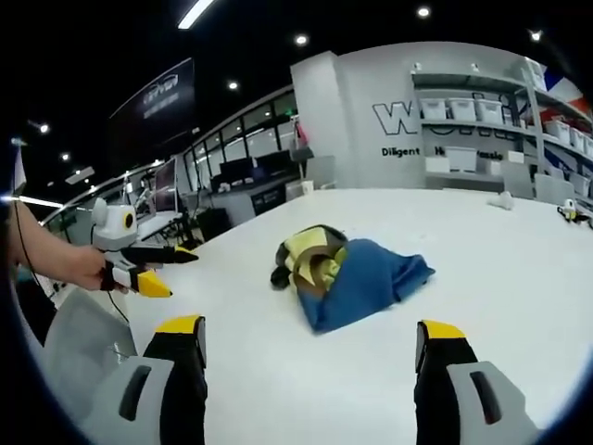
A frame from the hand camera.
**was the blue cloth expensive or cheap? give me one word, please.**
unknown

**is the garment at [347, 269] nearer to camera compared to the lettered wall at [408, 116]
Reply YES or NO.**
YES

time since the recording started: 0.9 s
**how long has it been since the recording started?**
it's been 0.9 s since the recording started.

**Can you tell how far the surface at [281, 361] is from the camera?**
approx. 0.22 meters

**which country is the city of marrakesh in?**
marrakesh is in morocco.

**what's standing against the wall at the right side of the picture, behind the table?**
shelves holding bins

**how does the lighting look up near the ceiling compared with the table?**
the ceiling is very dark with a few bright lights, while the table is brightly lit.

